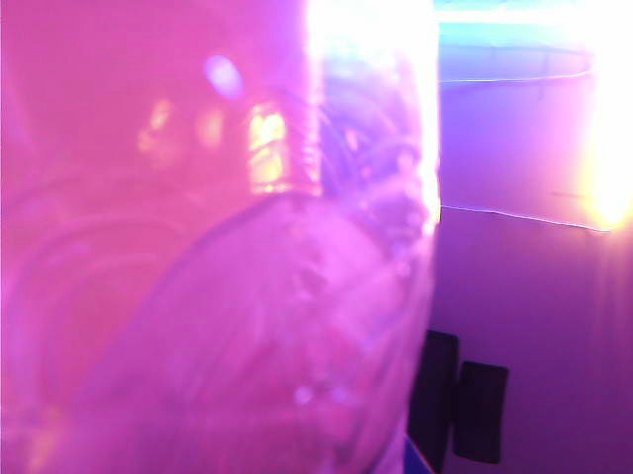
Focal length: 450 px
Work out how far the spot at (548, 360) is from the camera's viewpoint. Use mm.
1536 millimeters

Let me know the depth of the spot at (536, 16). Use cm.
138.0 centimeters

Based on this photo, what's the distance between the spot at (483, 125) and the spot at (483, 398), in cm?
90.7 centimeters

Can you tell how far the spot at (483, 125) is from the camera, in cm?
150.3 centimeters

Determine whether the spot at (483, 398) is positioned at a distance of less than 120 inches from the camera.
yes

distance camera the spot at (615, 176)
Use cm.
141.9 centimeters

